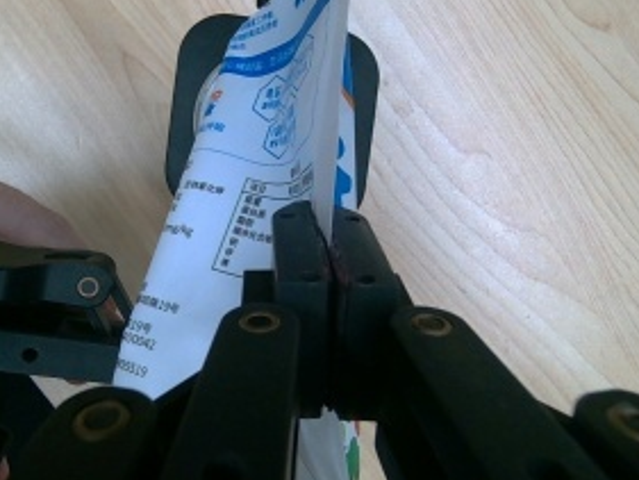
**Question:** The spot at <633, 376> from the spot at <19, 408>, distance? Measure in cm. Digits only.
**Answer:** 35.5

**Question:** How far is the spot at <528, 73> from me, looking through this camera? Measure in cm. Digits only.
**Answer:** 27.4

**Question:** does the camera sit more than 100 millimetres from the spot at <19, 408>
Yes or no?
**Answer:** yes

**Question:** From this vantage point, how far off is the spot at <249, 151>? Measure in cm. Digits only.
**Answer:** 13.9

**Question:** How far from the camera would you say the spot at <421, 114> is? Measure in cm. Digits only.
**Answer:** 26.7

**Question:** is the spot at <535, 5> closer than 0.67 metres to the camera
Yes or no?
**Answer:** yes

